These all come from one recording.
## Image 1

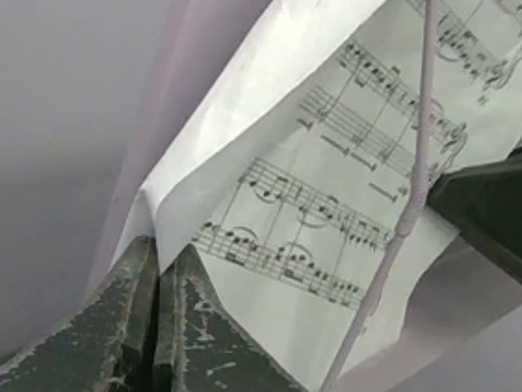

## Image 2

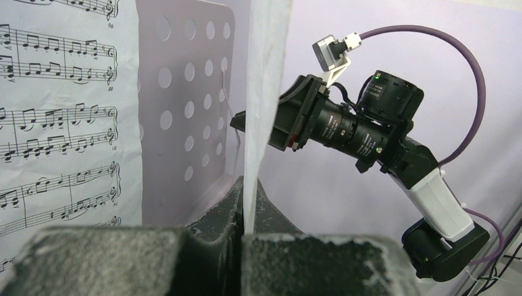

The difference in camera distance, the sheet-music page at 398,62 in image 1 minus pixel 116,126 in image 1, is -48.9 centimeters.
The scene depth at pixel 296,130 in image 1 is 21.4 centimeters.
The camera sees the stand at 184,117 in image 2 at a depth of 30.3 centimeters.
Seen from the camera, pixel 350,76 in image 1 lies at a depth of 22.1 centimeters.
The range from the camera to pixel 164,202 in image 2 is 29.9 centimeters.
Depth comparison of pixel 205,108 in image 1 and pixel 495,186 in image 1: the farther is pixel 495,186 in image 1.
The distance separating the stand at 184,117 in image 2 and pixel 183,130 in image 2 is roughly 1.5 centimeters.
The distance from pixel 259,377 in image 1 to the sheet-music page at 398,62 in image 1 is 16.9 centimeters.
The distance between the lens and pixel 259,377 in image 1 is 8.4 centimeters.
